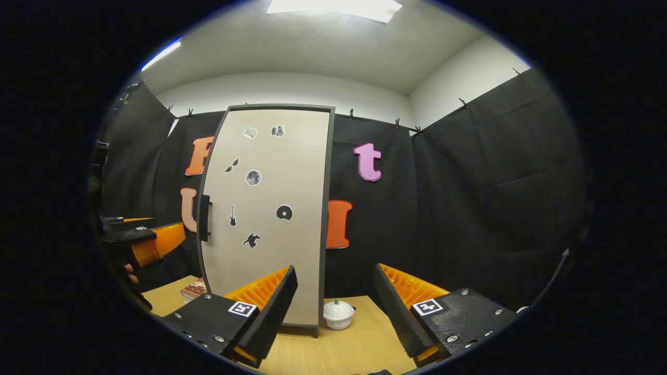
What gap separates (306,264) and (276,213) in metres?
0.182

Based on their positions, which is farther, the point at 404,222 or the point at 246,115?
the point at 404,222

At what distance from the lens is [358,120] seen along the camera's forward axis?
1155 millimetres

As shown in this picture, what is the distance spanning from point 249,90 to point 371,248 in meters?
2.055

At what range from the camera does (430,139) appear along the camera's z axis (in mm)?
1083

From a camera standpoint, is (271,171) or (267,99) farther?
(267,99)

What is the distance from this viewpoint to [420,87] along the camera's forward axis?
1.625 meters

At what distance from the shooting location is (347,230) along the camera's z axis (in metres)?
0.981

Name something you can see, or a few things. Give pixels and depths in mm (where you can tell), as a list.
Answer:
- wooden table [374, 343]
- small white lidded pot [338, 314]: 499 mm
- door [266, 208]: 431 mm

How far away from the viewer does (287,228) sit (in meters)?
0.429

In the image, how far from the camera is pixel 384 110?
1.685 m

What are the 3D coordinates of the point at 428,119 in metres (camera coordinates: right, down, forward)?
(1.080, -0.938, 1.518)

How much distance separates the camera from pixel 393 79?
1.675 metres

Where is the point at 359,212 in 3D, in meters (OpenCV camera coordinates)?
(0.157, 0.154, 1.016)

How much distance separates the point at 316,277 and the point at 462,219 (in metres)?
0.889

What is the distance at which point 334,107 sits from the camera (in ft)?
1.798

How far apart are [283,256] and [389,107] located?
2062mm

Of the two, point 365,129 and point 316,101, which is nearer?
point 365,129
